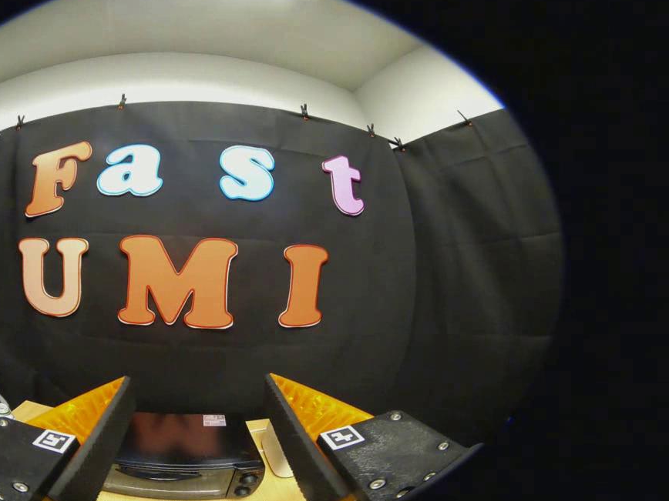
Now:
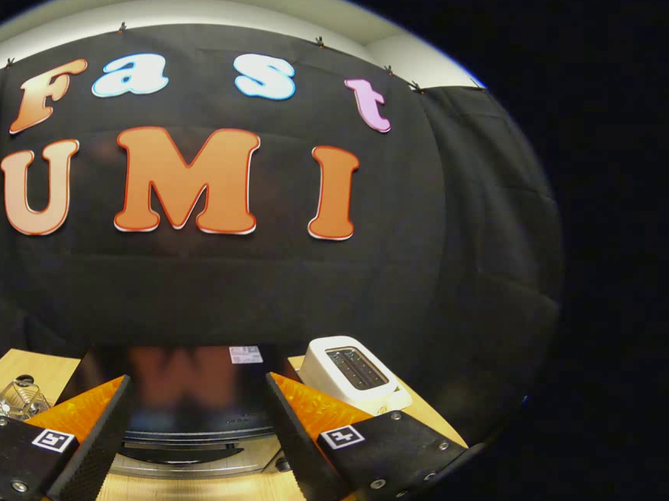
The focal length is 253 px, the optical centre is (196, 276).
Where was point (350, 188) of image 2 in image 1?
[318, 281]
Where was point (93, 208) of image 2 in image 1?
[101, 300]
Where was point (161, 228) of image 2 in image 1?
[156, 323]
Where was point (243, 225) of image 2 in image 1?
[222, 322]
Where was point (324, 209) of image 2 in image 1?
[294, 302]
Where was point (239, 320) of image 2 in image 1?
[219, 394]
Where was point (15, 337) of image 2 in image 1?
[25, 389]
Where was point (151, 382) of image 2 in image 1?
[146, 434]
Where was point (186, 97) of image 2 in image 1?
[177, 202]
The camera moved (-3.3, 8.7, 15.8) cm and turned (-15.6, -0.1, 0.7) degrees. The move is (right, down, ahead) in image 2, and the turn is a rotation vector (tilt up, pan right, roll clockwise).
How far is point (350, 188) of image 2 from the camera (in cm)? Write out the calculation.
Match in image 1: (318, 281)
Lens distortion: too large to triangulate
Depth ≈ 57.0 cm
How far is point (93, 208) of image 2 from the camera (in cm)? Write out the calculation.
Match in image 1: (101, 300)
Lens distortion: too large to triangulate
Depth ≈ 57.1 cm
